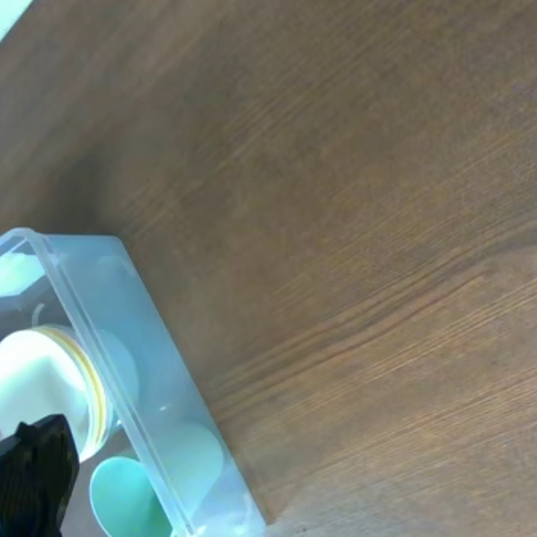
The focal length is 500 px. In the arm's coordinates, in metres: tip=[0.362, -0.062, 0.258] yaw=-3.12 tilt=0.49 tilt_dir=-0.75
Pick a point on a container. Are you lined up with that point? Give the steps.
Container: at (84, 272)
Where the gripper would land: (452, 278)
Gap right in the image ≈ -0.269 m
Gap up in the image ≈ -0.002 m
Image right, in the arm's axes = (cos(yaw), sin(yaw)) = (cos(-3.12), sin(-3.12)) = (-1.000, -0.022)
Image up, in the arm's axes = (-sin(yaw), cos(yaw)) = (0.022, -1.000)
Move = gap right * image right + gap up * image up = -0.269 * (-1.000, -0.022) + (-0.002) * (0.022, -1.000) = (0.269, 0.008) m
Goal = tip + move = (0.362, -0.062) + (0.269, 0.008) = (0.631, -0.054) m
Distance to move = sqrt(0.269^2 + 0.008^2) = 0.269 m
Lined up (within 0.02 m)? 0.269 >= 0.02, so no
